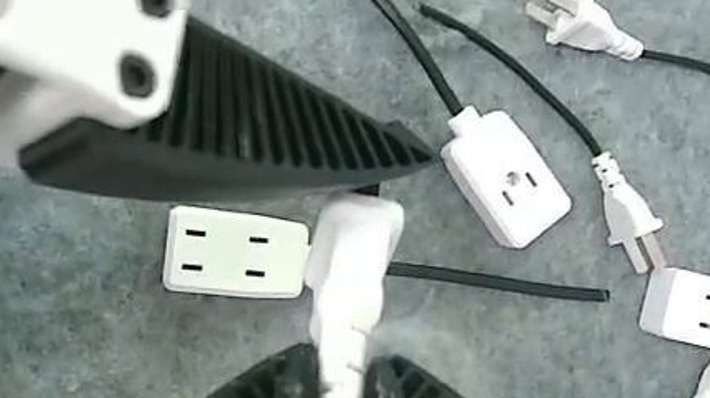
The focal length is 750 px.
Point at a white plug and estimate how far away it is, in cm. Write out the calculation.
Pixel: (499, 170)
Opposite edges: (458, 113), (542, 231)
Size in the image = √((542 - 458)² + (231 - 113)²) = 145 px
Physical size ≈ 5.7 cm
Distance = focal length × physical size / size in the image = 750 × 5.7 / 145 = 29.5 cm
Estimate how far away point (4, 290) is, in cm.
26.4
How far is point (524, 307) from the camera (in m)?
0.317
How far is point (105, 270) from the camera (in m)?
0.273
